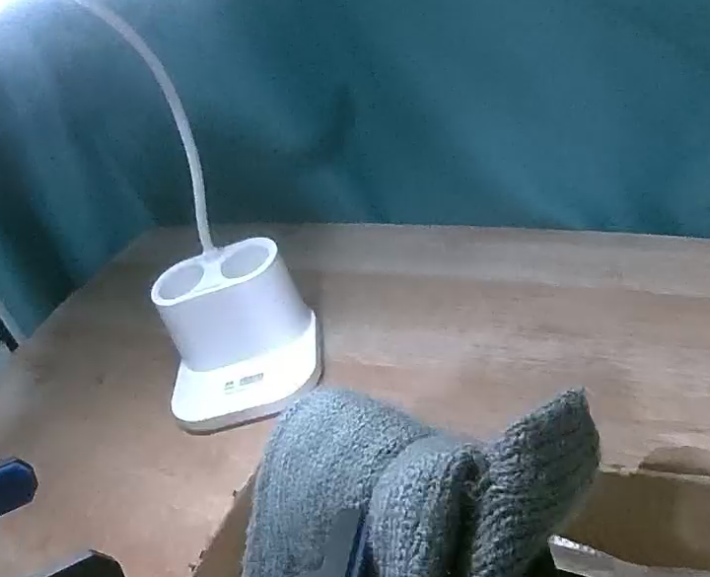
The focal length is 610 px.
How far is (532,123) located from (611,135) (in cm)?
5.5

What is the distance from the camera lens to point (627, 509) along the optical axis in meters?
0.182

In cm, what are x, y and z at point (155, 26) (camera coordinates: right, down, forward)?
(-17.7, -22.9, 47.2)

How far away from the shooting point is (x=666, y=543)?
0.592 ft

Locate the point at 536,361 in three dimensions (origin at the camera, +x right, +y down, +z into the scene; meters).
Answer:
(0.104, 0.041, 0.335)

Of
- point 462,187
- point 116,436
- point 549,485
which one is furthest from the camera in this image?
point 462,187

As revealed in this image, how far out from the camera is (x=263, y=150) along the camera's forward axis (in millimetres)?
523

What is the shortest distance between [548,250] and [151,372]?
310 millimetres

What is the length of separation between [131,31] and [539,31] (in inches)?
9.36

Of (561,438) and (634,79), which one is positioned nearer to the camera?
(561,438)

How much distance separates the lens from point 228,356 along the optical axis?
39.2 centimetres

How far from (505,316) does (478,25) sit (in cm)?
19.0

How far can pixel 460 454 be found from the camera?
0.098 meters

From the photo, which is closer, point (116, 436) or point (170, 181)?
point (116, 436)

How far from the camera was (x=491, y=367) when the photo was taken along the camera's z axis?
343mm

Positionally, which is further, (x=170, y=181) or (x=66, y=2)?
(x=170, y=181)

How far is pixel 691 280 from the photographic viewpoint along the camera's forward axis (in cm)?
35.0

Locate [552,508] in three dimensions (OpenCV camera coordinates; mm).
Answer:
(33, 37, 92)

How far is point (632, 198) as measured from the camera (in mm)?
393

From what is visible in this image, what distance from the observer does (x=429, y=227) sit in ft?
1.634

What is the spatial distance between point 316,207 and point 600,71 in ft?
0.932

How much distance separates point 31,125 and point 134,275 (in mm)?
212

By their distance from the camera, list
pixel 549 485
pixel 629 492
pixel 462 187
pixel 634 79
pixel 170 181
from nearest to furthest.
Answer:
1. pixel 549 485
2. pixel 629 492
3. pixel 634 79
4. pixel 462 187
5. pixel 170 181
